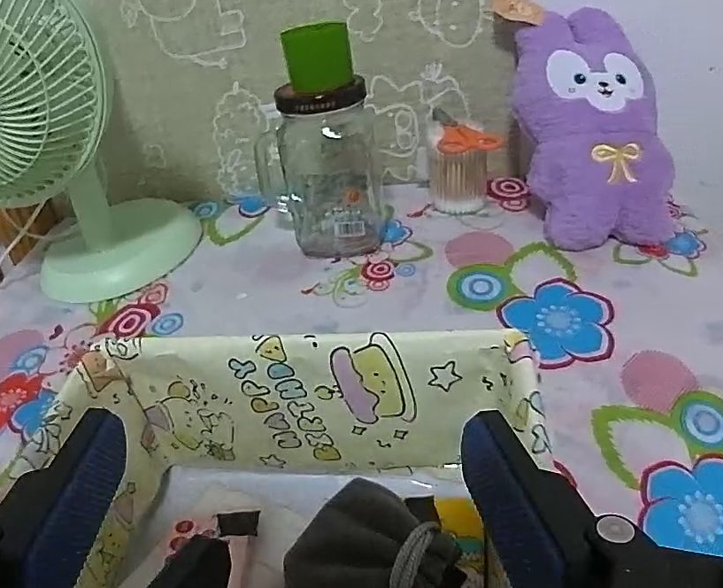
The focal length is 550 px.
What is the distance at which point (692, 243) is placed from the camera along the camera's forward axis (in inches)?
16.33

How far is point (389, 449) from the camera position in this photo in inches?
9.59

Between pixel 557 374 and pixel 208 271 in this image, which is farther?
pixel 208 271

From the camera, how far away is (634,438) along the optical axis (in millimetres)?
272

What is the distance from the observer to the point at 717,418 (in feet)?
0.886

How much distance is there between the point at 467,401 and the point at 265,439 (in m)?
0.095

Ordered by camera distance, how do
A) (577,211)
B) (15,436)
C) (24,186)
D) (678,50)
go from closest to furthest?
(15,436) → (24,186) → (577,211) → (678,50)

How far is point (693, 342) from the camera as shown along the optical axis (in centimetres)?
32.3

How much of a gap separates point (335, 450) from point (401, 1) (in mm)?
408

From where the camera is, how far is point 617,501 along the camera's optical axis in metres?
0.242

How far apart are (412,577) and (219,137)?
491 mm

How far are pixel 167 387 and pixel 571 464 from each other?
0.688 feet

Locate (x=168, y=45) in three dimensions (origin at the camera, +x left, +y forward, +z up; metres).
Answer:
(0.191, 0.487, 0.253)

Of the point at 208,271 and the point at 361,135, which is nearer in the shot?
the point at 361,135

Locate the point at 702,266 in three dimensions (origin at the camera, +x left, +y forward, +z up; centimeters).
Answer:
(-28.3, 38.6, 1.9)

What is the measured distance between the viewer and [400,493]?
249 millimetres

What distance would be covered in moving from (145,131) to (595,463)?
0.528 meters

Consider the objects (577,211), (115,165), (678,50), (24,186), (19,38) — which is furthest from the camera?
(115,165)

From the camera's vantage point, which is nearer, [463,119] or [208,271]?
[208,271]

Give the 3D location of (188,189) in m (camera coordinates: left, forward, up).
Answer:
(0.192, 0.581, 0.118)

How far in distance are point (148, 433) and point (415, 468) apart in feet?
0.438

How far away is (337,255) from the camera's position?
454 millimetres

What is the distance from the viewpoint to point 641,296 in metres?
0.368
